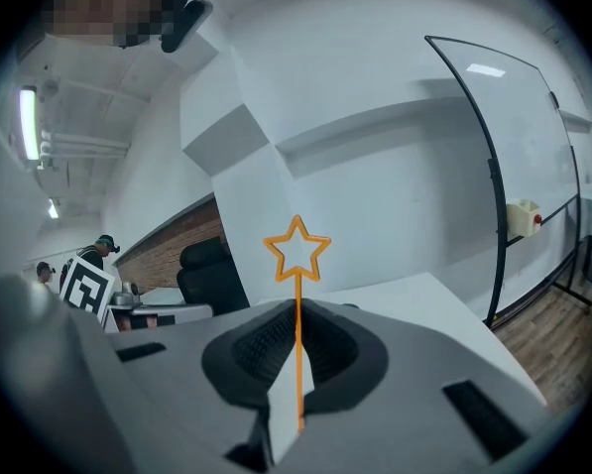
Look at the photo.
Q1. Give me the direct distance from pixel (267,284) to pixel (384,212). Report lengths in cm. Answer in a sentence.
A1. Pixel (267,284) and pixel (384,212) sit about 68.6 cm from each other.

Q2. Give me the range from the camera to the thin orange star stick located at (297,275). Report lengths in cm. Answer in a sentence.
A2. The distance between the camera and the thin orange star stick located at (297,275) comes out to 10.7 cm.

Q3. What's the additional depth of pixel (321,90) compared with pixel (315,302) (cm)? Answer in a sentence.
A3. The difference in camera distance, pixel (321,90) minus pixel (315,302), is 38.8 cm.

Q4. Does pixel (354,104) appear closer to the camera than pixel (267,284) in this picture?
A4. yes

